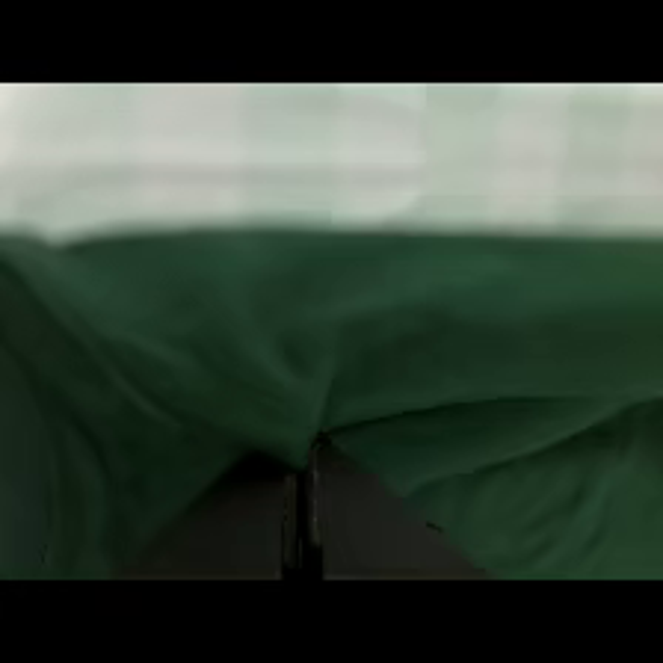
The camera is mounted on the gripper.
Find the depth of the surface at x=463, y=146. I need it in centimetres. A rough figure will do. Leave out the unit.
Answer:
31
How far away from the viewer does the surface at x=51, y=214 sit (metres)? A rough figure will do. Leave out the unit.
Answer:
0.24
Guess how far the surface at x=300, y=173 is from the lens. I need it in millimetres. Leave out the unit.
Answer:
279
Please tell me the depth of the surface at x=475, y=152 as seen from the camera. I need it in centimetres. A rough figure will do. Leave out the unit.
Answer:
31
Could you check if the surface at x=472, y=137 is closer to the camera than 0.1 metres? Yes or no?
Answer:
no
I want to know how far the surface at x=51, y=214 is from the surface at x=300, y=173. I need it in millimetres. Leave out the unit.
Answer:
95
